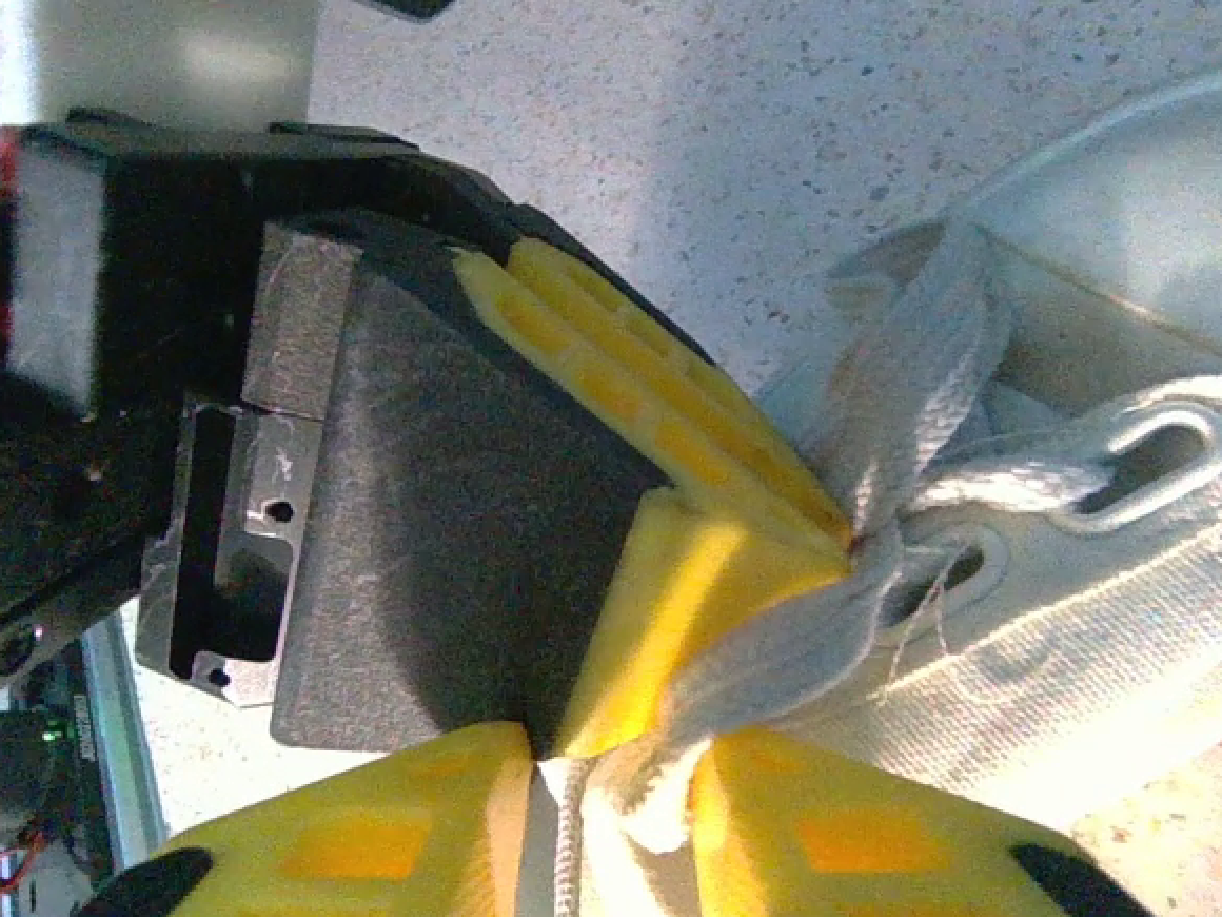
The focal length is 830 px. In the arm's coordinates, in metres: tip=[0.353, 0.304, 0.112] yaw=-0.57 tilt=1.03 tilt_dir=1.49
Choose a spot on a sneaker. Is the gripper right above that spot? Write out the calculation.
Sneaker: at (1094, 639)
Spot straight below the gripper: (603, 762)
Offset right in the image ≈ 0.044 m
Offset up in the image ≈ 0.014 m
Image right, in the arm's axes = (cos(yaw), sin(yaw)) = (cos(-0.57), sin(-0.57)) = (0.842, -0.540)
Image up, in the arm's axes = (-sin(yaw), cos(yaw)) = (0.540, 0.842)
Move = offset right × image right + offset up × image up = 0.044 × (0.842, -0.540) + 0.014 × (0.540, 0.842) = (0.045, -0.012) m
New position = tip + move = (0.353, 0.304) + (0.045, -0.012) = (0.398, 0.292) m
Distance to move = √(0.045² + (-0.012)²) = 0.047 m
Lined up (within 0.02 m)? 0.047 ≥ 0.02, so no
